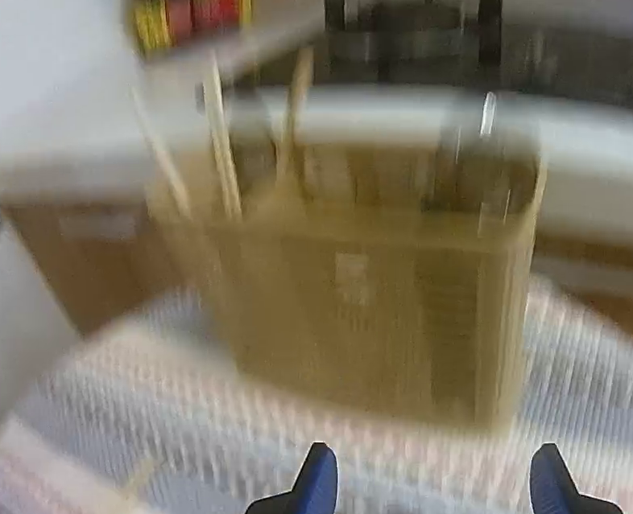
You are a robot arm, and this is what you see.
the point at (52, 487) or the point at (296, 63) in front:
the point at (52, 487)
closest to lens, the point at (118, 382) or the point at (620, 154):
the point at (620, 154)
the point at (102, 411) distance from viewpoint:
0.34 m
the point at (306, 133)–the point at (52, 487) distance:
0.30 m
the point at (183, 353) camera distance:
0.37 m
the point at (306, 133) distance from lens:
0.27 m
